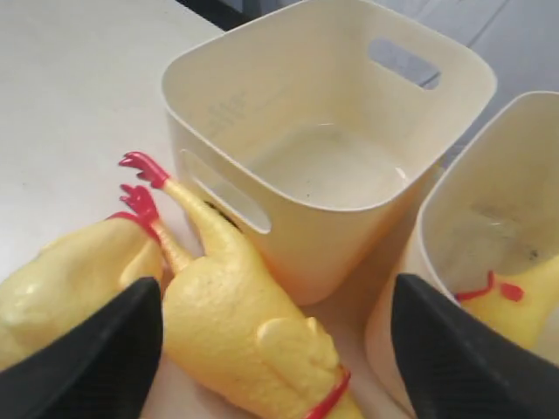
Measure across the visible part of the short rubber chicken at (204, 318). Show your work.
Real size ≈ 7.7 cm
Endpoints: (166, 352), (265, 267)
Size in pixels = √((265 − 166)² + (352 − 267)²) = 130 px
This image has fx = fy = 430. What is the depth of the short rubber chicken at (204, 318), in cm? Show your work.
Depth = focal length × real size ÷ size in pixels = 430 × 7.7 ÷ 130 = 25.5 cm
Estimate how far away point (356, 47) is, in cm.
43.3
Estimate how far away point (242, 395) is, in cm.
25.4
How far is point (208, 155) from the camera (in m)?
0.253
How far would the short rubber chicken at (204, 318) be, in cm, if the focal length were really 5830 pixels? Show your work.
Depth = focal length × real size ÷ size in pixels = 5830 × 7.7 ÷ 130 = 345.3 cm
